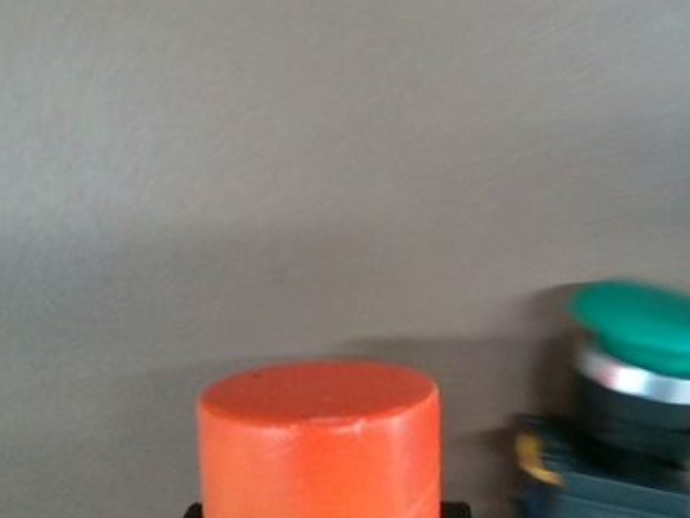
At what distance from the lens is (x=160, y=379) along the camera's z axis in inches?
7.27

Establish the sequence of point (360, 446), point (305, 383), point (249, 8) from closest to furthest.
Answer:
point (360, 446) → point (305, 383) → point (249, 8)

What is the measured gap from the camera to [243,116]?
0.568 feet

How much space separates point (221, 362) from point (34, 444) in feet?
0.183

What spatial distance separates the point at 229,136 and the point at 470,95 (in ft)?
0.190

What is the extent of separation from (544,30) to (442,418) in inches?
3.80

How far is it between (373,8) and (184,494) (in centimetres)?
13.1

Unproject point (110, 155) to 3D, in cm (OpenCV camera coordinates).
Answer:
(-5.7, -2.5, 17.8)

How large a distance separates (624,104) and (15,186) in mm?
148

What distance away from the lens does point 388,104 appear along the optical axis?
0.169 meters

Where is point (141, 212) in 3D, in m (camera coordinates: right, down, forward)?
(-0.050, -0.011, 0.179)

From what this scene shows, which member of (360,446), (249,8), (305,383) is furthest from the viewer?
(249,8)

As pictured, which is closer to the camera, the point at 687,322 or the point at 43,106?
the point at 687,322

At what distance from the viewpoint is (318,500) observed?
0.121m

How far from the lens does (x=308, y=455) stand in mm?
121

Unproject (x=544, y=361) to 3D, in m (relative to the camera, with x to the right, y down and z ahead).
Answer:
(0.050, 0.025, 0.176)

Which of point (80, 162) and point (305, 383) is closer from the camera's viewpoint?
point (305, 383)

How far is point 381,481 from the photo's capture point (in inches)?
4.86

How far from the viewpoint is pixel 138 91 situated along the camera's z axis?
17.5cm

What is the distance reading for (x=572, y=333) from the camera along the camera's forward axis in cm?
17.4

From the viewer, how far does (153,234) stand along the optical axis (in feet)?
0.588

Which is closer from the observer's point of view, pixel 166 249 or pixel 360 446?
pixel 360 446

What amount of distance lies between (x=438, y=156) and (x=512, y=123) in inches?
0.75
